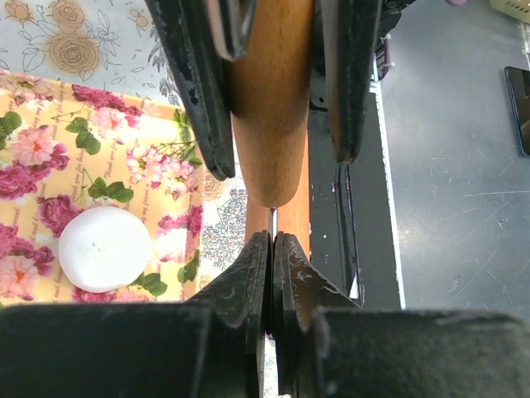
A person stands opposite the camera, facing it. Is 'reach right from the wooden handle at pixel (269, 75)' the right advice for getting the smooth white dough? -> Yes.
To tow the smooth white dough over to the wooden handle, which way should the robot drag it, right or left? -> Right.
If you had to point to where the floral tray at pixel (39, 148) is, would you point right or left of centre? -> Left.
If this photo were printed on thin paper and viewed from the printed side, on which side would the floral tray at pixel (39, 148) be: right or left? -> Left.
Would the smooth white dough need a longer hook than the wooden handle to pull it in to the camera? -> Yes.
